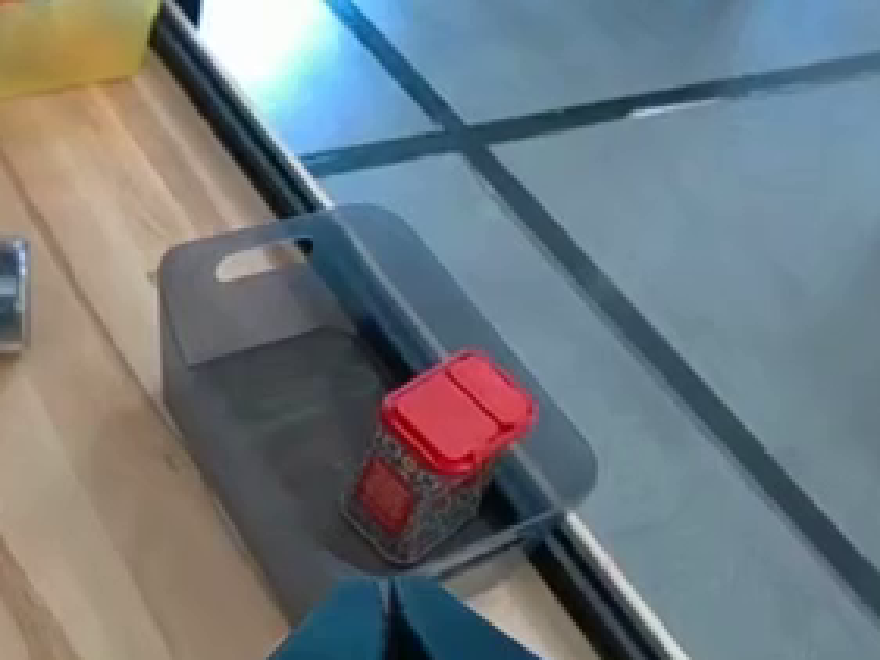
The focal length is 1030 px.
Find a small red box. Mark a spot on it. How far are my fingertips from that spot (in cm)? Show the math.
Where the fingertips would meet: pixel (408, 634), depth ≈ 10.9 cm
Small red box: pixel (455, 420), depth ≈ 44.3 cm
Forward = object depth - fingertip depth = 44.3 - 10.9 = 33.4 cm
Right of the fingertips ≈ 5.3 cm
Down from the fingertips ≈ -3.6 cm
Straight-line distance = √(forward² + right² + down²) = √(33.4² + 5.3² + (-3.6)²) = 34.0 cm
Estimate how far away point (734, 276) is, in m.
2.10
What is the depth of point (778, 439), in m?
1.84
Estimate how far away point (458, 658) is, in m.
0.08
